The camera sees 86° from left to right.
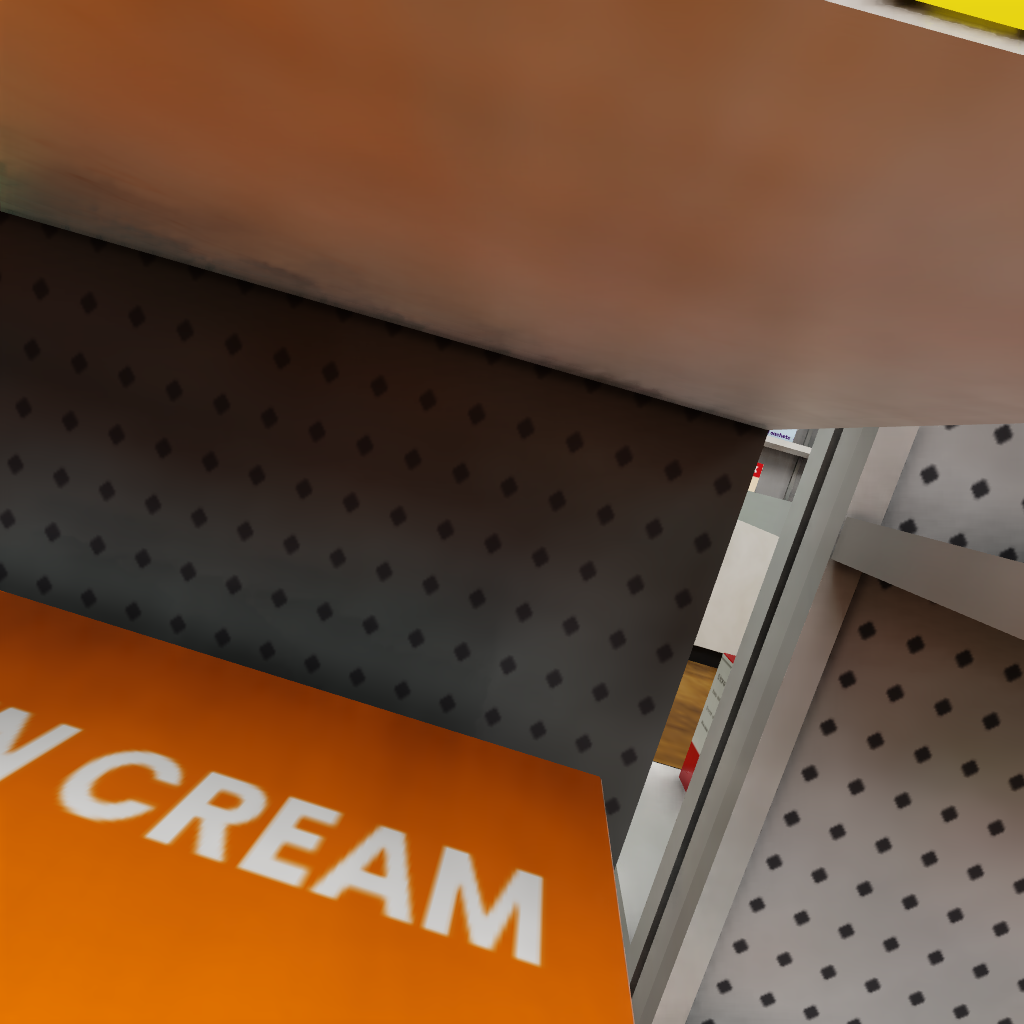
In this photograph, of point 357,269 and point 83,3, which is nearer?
point 83,3

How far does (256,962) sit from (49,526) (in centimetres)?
34.4

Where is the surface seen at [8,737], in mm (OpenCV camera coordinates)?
(-139, 62, 151)

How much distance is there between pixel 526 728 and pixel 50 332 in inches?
14.87

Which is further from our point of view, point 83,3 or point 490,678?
point 490,678

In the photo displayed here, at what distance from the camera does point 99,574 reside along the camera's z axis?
1.141 feet

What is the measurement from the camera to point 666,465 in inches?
12.59

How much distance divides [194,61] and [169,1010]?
0.161 m

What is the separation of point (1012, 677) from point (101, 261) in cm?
59.4

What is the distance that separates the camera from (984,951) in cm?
35.2

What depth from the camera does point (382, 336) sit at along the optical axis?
318 millimetres

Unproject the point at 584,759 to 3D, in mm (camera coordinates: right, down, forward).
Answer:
(46, 158, 348)

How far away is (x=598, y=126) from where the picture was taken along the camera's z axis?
2.69 inches

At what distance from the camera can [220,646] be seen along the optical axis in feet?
1.149

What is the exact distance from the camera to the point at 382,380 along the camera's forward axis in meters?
0.322

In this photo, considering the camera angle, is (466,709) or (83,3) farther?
(466,709)

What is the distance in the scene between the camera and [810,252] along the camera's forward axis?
8.6 cm

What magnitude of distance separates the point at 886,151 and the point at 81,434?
0.412m

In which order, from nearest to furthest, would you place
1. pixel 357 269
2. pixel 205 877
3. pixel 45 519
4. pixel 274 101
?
1. pixel 274 101
2. pixel 205 877
3. pixel 357 269
4. pixel 45 519

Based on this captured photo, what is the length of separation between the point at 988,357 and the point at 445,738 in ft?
0.637

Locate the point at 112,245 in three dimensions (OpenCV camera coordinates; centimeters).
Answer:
(-23.3, -15.6, 31.9)

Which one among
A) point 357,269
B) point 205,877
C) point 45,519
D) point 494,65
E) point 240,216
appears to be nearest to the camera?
point 494,65

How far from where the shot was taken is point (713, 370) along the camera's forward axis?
0.194m
